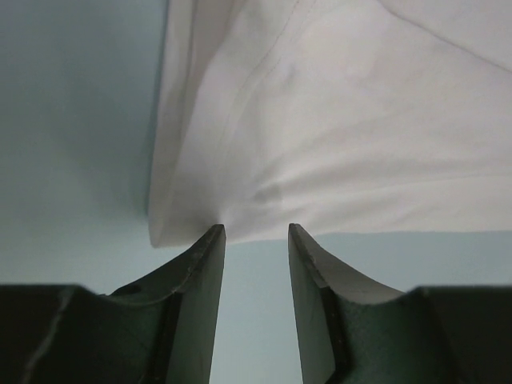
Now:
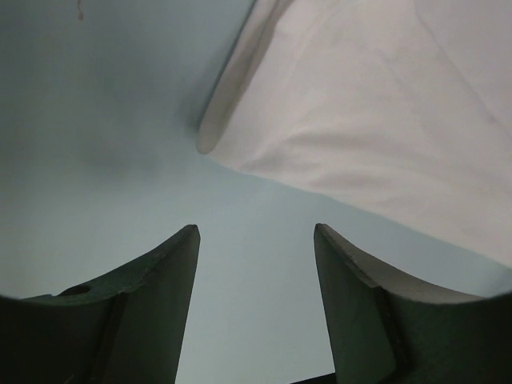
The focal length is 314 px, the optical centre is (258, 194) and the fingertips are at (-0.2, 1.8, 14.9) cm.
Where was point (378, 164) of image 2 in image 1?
[380, 187]
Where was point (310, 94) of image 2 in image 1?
[266, 147]
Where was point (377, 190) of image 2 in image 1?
[387, 210]
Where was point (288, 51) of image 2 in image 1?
[220, 114]
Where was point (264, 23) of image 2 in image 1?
[180, 91]
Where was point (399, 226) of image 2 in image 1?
[427, 235]
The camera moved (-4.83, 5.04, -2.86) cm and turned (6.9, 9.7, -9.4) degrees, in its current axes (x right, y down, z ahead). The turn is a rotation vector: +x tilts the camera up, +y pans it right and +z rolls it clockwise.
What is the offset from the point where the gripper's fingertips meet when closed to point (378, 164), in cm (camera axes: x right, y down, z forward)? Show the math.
Match in image 1: (380, 187)
Lens distortion: small
With the camera's turn undone = (380, 187) rotated by (-6.9, -9.7, 9.4) degrees = (319, 239)
Disparity in y = 239 − 164 = 75 px
Pixels from centre = 239 − 194 = 45 px
Depth = (focal length × move down − pixels from centre × move ahead) / disparity = (314 × 5.04 − 45 × (-2.86)) / 75 = (1582.56 − (-128.7)) / 75 = 1711.26 / 75 = 22.8 cm
Right of the camera = (x − centre x) × depth / focal length = (378 − 258) × 22.8 / 314 = 8.7 cm
Down from the camera = (y − centre y) × depth / focal length = (164 − 194) × 22.8 / 314 = -2.2 cm
Offset = (right, down, depth) − fingertips = (8.7, -2.2, 22.8) − (-0.2, 1.8, 14.9) = (8.9, -4.0, 7.9) cm
Between the fingers? no
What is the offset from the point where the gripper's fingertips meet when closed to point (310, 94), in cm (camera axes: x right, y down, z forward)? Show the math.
Match in image 1: (266, 147)
Lens distortion: small
With the camera's turn undone = (266, 147) rotated by (-6.9, -9.7, 9.4) degrees = (217, 182)
Disparity in x = 217 − 310 = -93 px
Pixels from centre = 217 − 258 = -41 px
Depth = (focal length × move right − pixels from centre × move ahead) / disparity = (314 × (-4.83) − (-41) × (-2.86)) / (-93) = (-1516.62 − 117.26) / (-93) = -1633.88 / (-93) = 17.6 cm
Right of the camera = (x − centre x) × depth / focal length = (310 − 258) × 17.6 / 314 = 2.9 cm
Down from the camera = (y − centre y) × depth / focal length = (94 − 194) × 17.6 / 314 = -5.6 cm
Offset = (right, down, depth) − fingertips = (2.9, -5.6, 17.6) − (-0.2, 1.8, 14.9) = (3.1, -7.4, 2.7) cm
Between the fingers? no
